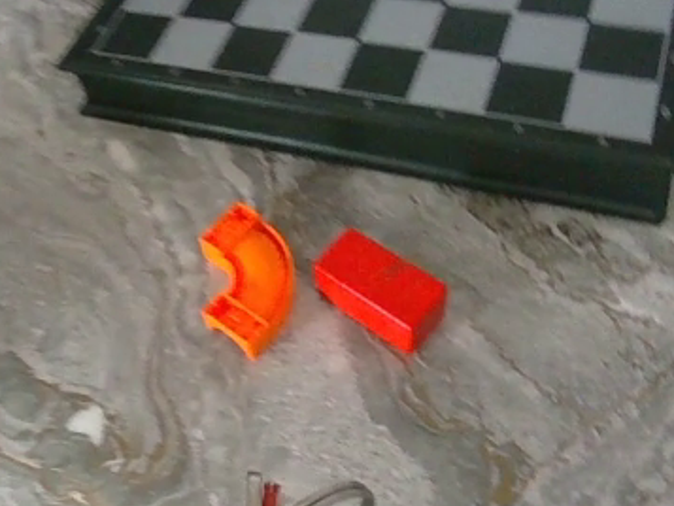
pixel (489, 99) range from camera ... 15.8 in.
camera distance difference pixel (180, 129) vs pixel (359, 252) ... 3.6 in.
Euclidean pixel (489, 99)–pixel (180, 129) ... 7.3 in.
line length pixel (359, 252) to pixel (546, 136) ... 4.3 in.
